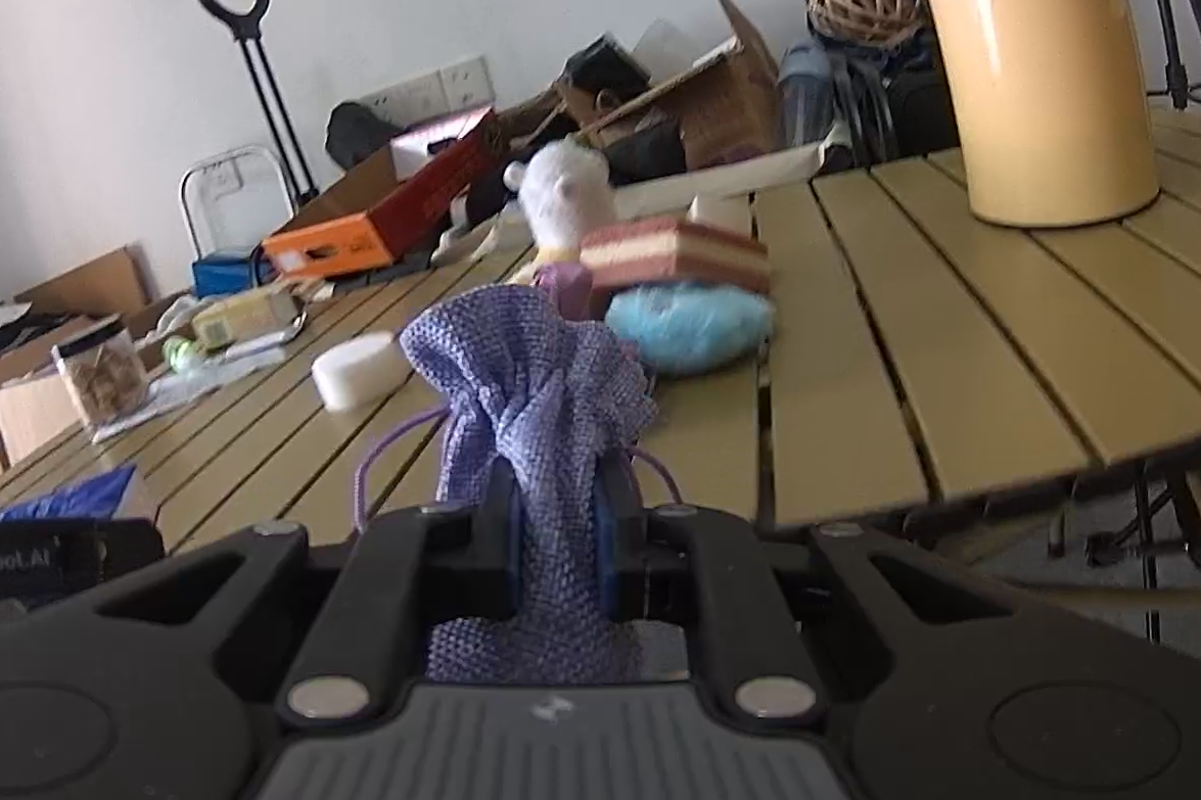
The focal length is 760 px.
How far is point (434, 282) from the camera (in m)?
0.79
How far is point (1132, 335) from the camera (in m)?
0.26
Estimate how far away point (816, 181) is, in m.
0.70
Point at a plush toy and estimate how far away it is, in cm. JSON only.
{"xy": [562, 188], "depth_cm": 44.5}
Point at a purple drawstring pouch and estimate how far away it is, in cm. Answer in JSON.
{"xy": [545, 390], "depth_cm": 13.6}
